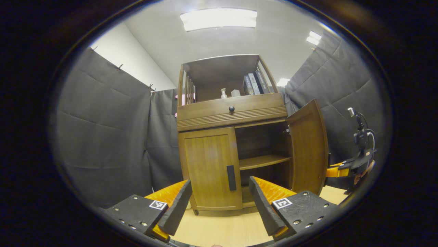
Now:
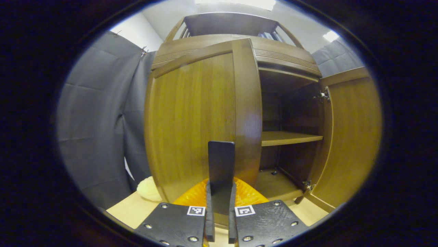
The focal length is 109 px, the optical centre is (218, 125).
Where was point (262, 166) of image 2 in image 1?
hidden
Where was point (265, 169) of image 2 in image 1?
hidden
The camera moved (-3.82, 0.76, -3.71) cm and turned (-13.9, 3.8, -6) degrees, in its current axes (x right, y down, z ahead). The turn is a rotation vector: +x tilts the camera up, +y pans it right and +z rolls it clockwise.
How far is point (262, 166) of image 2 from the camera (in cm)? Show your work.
Same point in image 1: hidden, so can't triangulate
Depth by eye ≈ 59.7 cm
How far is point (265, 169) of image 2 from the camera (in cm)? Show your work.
Same point in image 1: hidden, so can't triangulate
Depth by eye ≈ 59.4 cm
